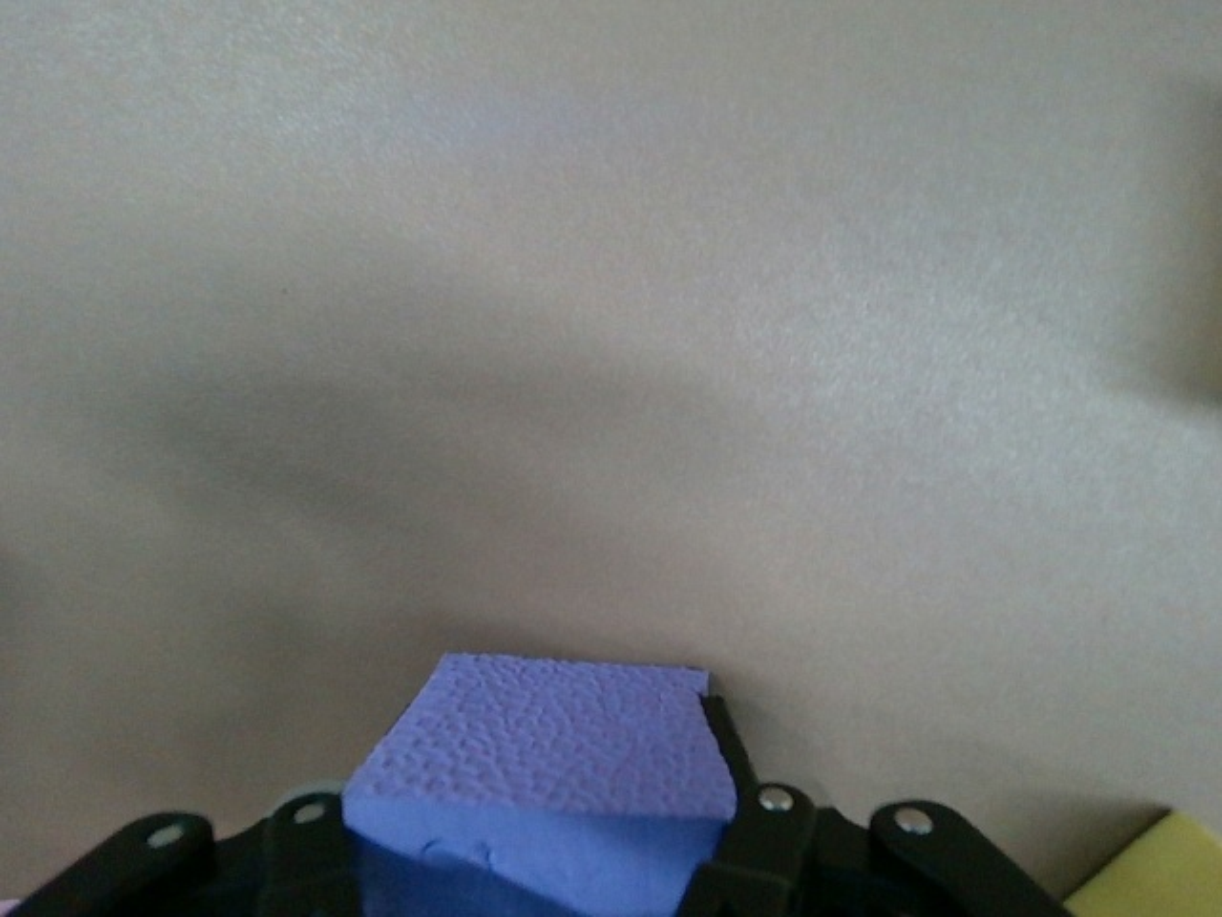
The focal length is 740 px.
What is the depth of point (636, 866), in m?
0.106
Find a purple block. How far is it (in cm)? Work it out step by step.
Position in the image: (575, 782)
Endpoints: (355, 772), (734, 799)
Apparent size = sqrt((734 - 355)^2 + (799 - 772)^2) = 380 px
True size ≈ 5.8 cm
Distance from the camera = focal length * true size / apparent size = 740 * 5.8 / 380 = 11.3 cm
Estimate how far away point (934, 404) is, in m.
0.148
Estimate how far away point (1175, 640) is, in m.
0.151
